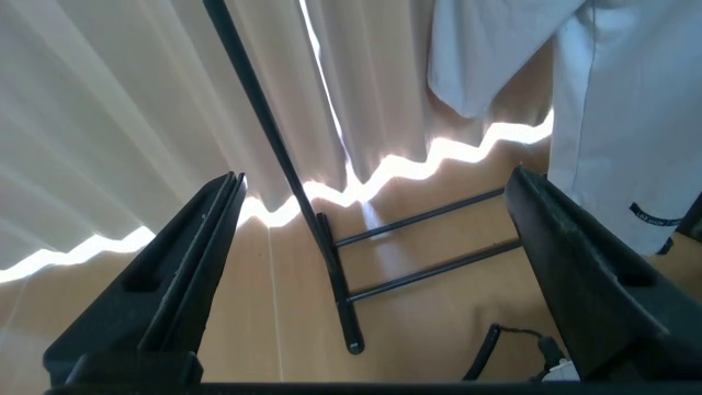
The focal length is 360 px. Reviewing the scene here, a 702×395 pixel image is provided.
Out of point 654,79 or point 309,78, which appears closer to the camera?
point 654,79

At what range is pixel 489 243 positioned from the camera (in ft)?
2.907

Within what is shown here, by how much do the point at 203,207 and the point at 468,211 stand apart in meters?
0.889

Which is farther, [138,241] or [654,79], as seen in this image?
[138,241]

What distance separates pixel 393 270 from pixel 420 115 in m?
0.407

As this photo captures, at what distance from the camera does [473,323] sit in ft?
2.574

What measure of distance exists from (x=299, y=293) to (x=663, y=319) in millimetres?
867

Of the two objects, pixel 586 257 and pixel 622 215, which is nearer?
pixel 586 257

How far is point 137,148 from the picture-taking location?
0.847 meters

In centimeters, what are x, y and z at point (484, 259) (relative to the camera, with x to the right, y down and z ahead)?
(33.9, 15.3, 86.6)

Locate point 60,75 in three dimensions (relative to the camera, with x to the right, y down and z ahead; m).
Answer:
(-0.558, -0.239, 0.686)

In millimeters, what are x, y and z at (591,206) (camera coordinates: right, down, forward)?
(476, 19, 676)

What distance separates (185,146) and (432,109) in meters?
0.641

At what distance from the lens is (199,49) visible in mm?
685

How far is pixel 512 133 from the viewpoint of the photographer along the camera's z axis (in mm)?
1061

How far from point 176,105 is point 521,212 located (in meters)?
0.797

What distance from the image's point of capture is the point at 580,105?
1.901ft

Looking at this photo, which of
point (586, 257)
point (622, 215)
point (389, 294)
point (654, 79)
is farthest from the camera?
point (389, 294)

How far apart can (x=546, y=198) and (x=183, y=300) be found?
0.466 ft

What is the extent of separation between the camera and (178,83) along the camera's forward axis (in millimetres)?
742

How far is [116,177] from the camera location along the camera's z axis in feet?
2.943

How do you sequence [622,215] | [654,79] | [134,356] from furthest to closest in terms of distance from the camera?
1. [622,215]
2. [654,79]
3. [134,356]

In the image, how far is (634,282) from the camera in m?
0.108
